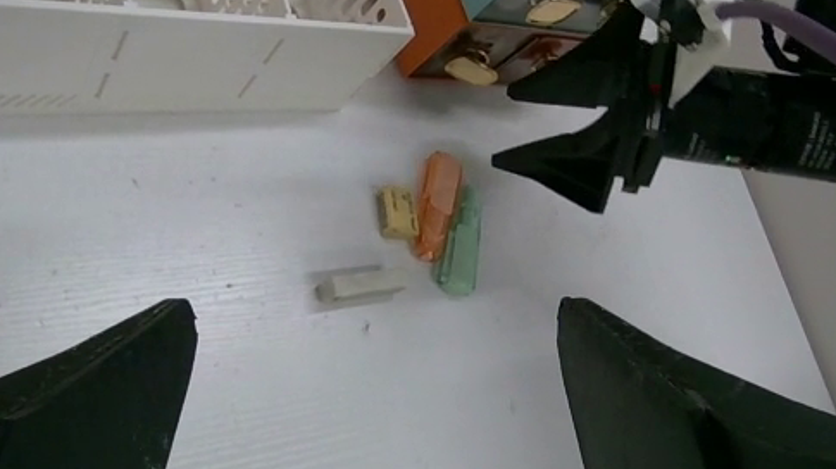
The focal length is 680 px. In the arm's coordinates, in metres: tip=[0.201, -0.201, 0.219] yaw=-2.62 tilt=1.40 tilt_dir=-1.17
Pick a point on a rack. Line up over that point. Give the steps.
Rack: at (100, 40)
Going straight down, the gripper lands at: (126, 450)
Gap right in the picture: about -0.058 m
Gap up in the picture: about 0.158 m
Picture right, in the arm's axes = (cos(yaw), sin(yaw)) = (cos(-2.62), sin(-2.62)) = (-0.867, -0.498)
Picture up, in the arm's axes = (-sin(yaw), cos(yaw)) = (0.498, -0.867)
Move = gap right * picture right + gap up * picture up = -0.058 * (-0.867, -0.498) + 0.158 * (0.498, -0.867) = (0.129, -0.108) m
Goal = tip + move = (0.201, -0.201) + (0.129, -0.108) = (0.330, -0.309) m
Length of the move = sqrt(0.129^2 + (-0.108)^2) = 0.168 m
Already lined up (within 0.02 m)? 0.168 >= 0.02, so no
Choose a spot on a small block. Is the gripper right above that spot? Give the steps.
Small block: at (357, 283)
Going straight down, the gripper lands at: (126, 450)
Gap right in the picture: about 0.110 m
Gap up in the picture: about 0.103 m
Picture right, in the arm's axes = (cos(yaw), sin(yaw)) = (cos(-2.62), sin(-2.62)) = (-0.867, -0.498)
Picture up, in the arm's axes = (-sin(yaw), cos(yaw)) = (0.498, -0.867)
Move = gap right * picture right + gap up * picture up = 0.110 * (-0.867, -0.498) + 0.103 * (0.498, -0.867) = (-0.044, -0.144) m
Goal = tip + move = (0.201, -0.201) + (-0.044, -0.144) = (0.157, -0.345) m
Length of the move = sqrt((-0.044)^2 + (-0.144)^2) = 0.151 m
Lined up (within 0.02 m)? 0.151 >= 0.02, so no
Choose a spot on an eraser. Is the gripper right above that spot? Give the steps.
Eraser: at (397, 212)
Going straight down, the gripper lands at: (126, 450)
Gap right in the picture: about 0.138 m
Gap up in the picture: about 0.160 m
Picture right, in the arm's axes = (cos(yaw), sin(yaw)) = (cos(-2.62), sin(-2.62)) = (-0.867, -0.498)
Picture up, in the arm's axes = (-sin(yaw), cos(yaw)) = (0.498, -0.867)
Move = gap right * picture right + gap up * picture up = 0.138 * (-0.867, -0.498) + 0.160 * (0.498, -0.867) = (-0.040, -0.207) m
Goal = tip + move = (0.201, -0.201) + (-0.040, -0.207) = (0.161, -0.408) m
Length of the move = sqrt((-0.040)^2 + (-0.207)^2) = 0.211 m
Lined up (within 0.02 m)? 0.211 >= 0.02, so no
